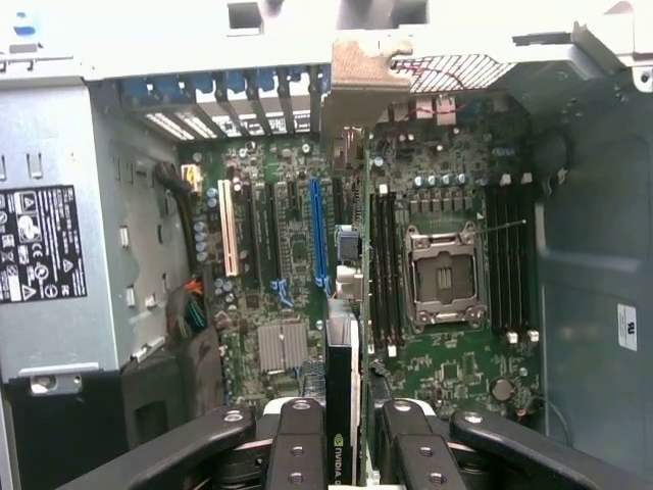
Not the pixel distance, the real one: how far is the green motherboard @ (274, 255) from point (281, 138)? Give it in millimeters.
108 mm
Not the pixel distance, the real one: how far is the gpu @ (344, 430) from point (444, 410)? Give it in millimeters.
306 mm
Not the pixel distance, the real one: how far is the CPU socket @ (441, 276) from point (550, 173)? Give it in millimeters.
132 mm
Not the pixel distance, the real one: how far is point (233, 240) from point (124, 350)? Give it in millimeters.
145 mm
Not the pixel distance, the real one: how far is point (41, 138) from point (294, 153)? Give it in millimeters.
200 mm
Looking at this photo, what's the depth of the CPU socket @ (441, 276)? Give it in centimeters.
38.0 cm
